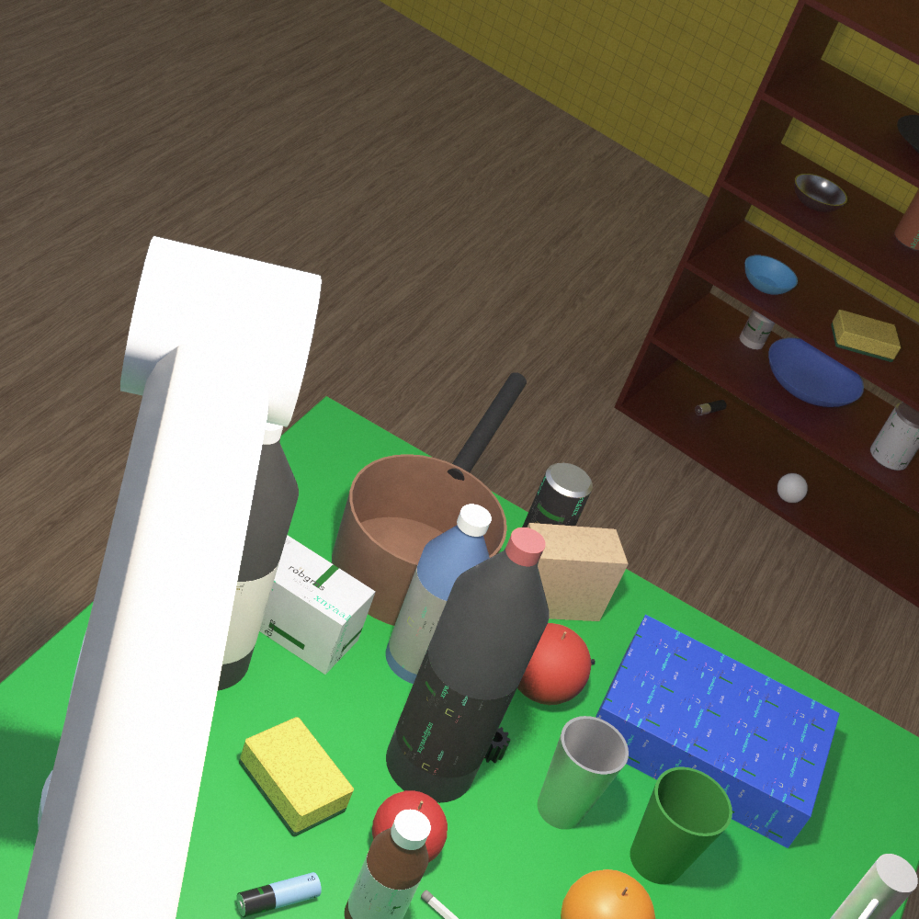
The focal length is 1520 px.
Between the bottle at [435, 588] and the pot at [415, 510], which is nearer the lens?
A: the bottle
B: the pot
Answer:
A: the bottle
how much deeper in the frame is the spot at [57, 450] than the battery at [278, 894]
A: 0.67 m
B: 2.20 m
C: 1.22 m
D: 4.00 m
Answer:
C: 1.22 m
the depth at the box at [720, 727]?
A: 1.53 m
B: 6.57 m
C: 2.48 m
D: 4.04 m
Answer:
A: 1.53 m
